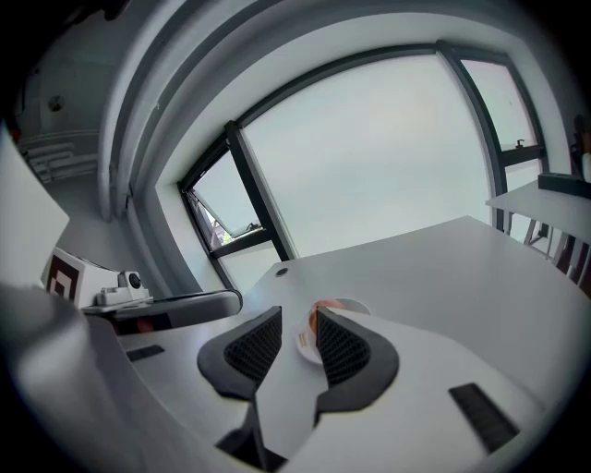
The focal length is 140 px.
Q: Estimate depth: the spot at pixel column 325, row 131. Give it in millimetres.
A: 705 mm
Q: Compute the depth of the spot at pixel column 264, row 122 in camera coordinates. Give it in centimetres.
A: 79.1 cm
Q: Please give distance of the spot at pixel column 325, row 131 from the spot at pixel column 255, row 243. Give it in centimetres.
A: 91.9 cm
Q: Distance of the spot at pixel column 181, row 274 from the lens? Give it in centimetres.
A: 125.9 cm
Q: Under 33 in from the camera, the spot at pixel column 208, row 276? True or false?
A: false
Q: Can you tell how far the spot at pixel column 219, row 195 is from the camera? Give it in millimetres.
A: 1226 mm
